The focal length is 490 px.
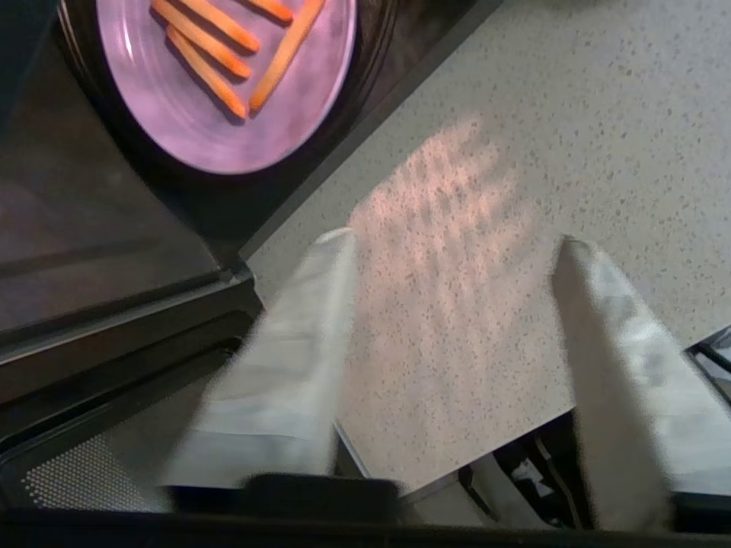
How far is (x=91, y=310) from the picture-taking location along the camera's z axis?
0.34m

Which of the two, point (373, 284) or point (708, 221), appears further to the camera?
point (373, 284)

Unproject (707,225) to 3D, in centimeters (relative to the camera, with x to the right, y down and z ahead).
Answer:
(20.8, -3.0, 28.0)

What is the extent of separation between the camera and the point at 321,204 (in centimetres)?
38.8

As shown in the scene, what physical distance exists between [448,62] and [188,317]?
10.29 inches

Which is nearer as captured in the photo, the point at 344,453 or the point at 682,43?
the point at 682,43

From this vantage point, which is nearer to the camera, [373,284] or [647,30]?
[647,30]

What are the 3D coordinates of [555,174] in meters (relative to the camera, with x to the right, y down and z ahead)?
(0.123, -0.065, 0.309)

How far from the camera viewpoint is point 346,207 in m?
0.38

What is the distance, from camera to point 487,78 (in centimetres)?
31.0

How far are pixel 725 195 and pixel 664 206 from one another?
0.109 feet

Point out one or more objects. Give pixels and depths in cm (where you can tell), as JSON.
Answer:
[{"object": "dark turntable", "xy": [108, 129]}, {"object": "counter", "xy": [603, 137], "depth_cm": 29.1}, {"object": "plate", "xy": [190, 119]}]

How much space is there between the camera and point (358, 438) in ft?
1.43

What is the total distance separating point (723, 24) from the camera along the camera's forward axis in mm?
254

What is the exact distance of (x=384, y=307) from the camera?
38.8 centimetres

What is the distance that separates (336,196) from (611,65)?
20.6 cm

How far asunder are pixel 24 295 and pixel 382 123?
25.3cm

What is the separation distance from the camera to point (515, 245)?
332 millimetres
